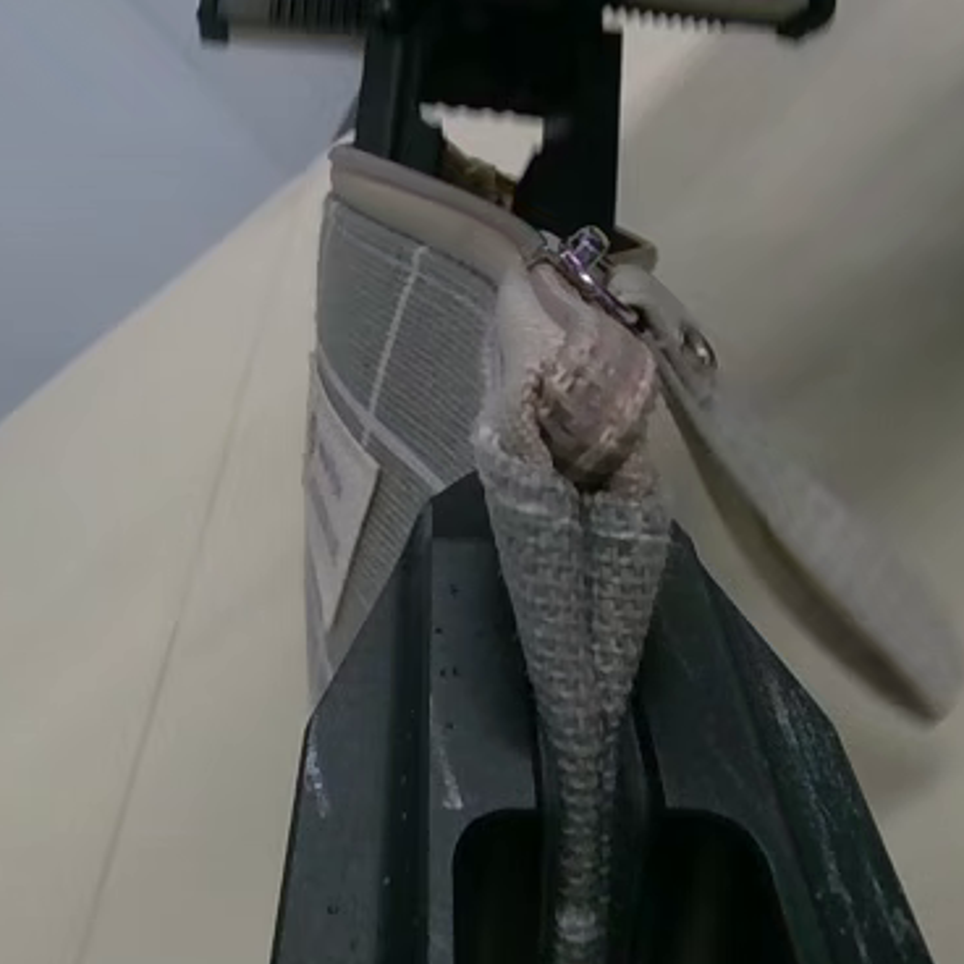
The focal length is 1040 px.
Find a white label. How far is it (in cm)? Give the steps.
Position in the image: (341, 475)
Edges: (329, 627), (345, 426)
Apparent size = sqrt((345 - 329)^2 + (627 - 426)^2) = 202 px
Actual size: about 3.2 cm
Depth = focal length * actual size / apparent size = 1040 * 3.2 / 202 = 16.5 cm
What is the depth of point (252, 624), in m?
0.320
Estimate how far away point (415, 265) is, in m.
0.134
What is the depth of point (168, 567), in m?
0.395
